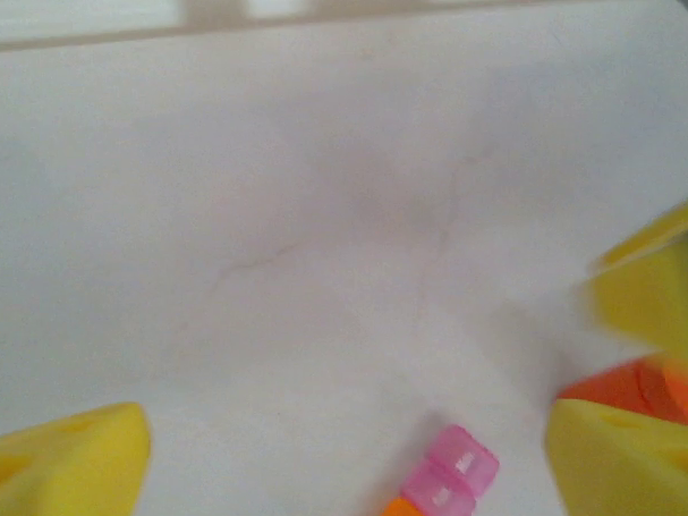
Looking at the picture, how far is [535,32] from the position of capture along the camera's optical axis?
55.8 cm

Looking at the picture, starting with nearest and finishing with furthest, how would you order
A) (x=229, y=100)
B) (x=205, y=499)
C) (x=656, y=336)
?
(x=656, y=336) → (x=205, y=499) → (x=229, y=100)

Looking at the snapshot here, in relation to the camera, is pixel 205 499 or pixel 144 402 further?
pixel 144 402

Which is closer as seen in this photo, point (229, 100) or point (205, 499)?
point (205, 499)

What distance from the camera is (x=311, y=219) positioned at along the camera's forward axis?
381 millimetres

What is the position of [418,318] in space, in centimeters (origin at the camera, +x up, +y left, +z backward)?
(-4.7, -5.8, -35.0)

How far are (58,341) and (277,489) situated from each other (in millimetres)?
181

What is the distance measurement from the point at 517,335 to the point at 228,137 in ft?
1.00

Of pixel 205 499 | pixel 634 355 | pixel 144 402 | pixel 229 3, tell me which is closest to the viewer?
pixel 205 499

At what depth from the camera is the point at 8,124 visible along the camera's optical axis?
1.273 feet

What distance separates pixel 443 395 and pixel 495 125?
292 mm

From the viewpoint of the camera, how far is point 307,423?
301 millimetres

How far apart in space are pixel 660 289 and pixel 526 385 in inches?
9.87

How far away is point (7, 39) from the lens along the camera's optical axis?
1.425 ft

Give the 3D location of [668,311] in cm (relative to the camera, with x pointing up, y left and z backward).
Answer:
(-1.3, -7.7, -10.5)

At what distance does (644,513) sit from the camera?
69mm

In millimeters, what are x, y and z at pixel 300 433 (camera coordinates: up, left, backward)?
(-118, 29, -297)

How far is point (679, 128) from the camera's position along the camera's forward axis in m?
0.50

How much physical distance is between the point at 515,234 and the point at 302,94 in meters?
0.25

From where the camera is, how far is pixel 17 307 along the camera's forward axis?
12.27 inches

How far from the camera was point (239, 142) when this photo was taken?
0.41 metres

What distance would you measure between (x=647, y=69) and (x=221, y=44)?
0.51 meters

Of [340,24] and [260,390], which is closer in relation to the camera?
[260,390]
